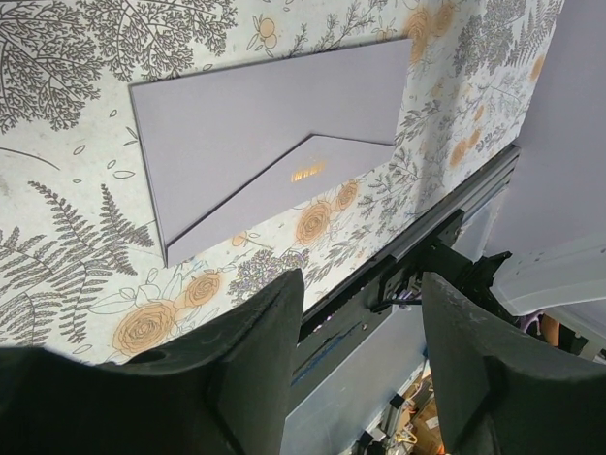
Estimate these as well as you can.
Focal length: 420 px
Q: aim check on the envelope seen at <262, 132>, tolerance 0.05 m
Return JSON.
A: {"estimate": false}
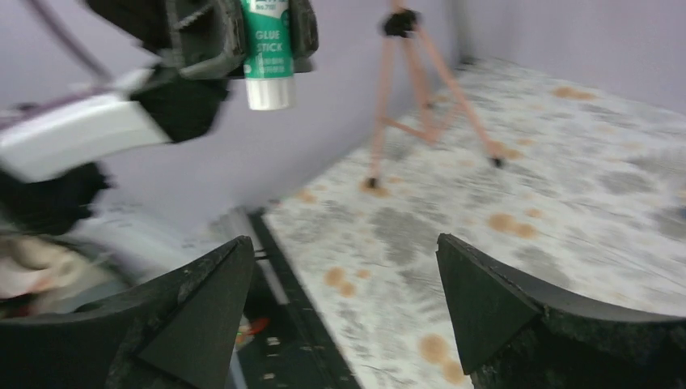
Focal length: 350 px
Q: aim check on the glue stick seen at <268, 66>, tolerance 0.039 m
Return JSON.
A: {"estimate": false}
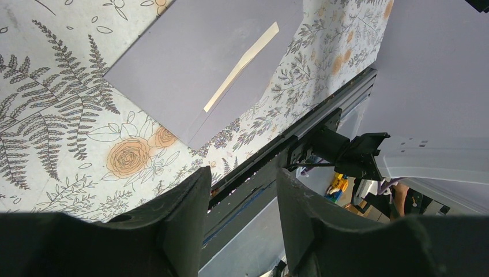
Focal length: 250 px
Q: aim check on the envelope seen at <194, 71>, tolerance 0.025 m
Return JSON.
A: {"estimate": false}
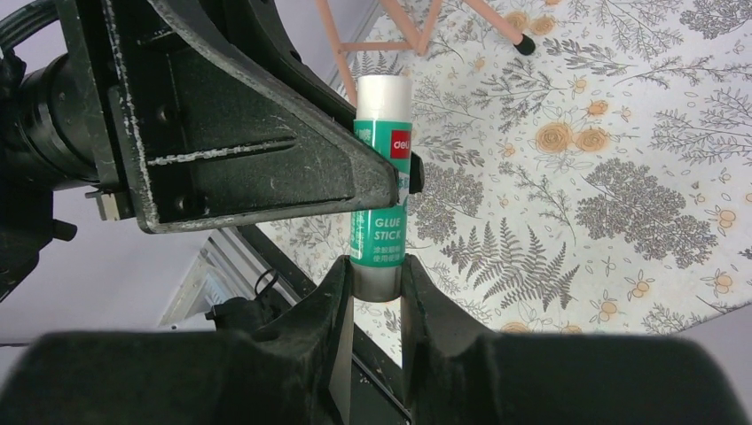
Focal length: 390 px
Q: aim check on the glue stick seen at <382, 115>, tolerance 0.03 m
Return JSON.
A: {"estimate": false}
